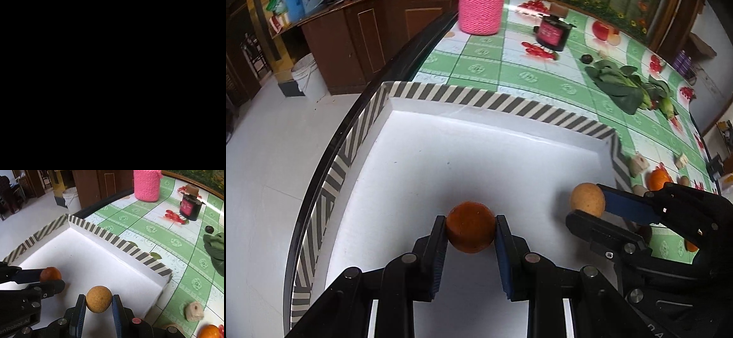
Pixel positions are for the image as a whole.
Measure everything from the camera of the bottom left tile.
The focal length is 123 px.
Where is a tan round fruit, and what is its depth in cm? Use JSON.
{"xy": [98, 302], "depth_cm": 10.9}
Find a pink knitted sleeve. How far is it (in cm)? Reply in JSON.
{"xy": [147, 183], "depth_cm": 24.8}
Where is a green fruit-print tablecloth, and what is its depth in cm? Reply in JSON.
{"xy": [164, 241], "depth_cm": 19.9}
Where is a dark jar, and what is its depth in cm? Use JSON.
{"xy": [190, 204], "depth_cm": 20.6}
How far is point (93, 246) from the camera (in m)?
0.209
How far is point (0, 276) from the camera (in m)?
0.115
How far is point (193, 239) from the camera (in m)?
0.194
